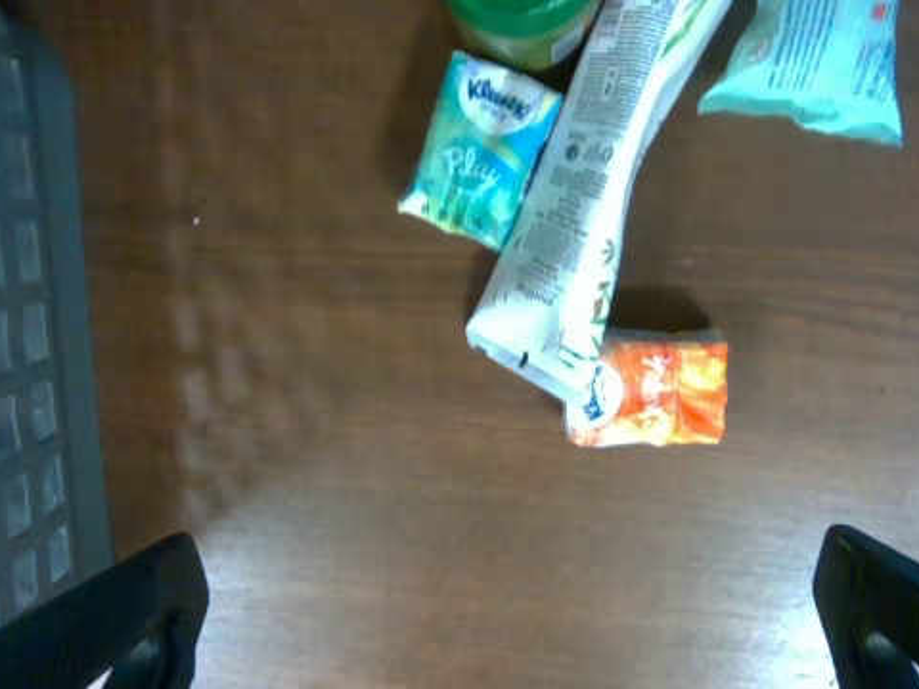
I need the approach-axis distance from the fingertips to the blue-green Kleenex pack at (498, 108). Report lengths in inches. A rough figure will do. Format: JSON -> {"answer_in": 8}
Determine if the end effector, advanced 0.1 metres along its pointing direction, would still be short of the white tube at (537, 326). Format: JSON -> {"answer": true}
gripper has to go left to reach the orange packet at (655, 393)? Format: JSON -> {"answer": false}
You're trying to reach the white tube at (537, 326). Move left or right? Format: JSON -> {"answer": "right"}
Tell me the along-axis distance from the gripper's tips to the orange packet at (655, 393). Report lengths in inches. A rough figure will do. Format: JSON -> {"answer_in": 7}
